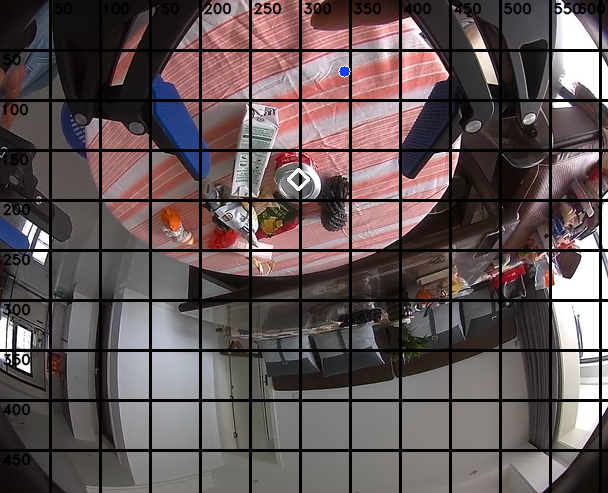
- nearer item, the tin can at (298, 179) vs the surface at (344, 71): The surface at (344, 71).
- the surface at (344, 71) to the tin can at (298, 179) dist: 6.0 inches.
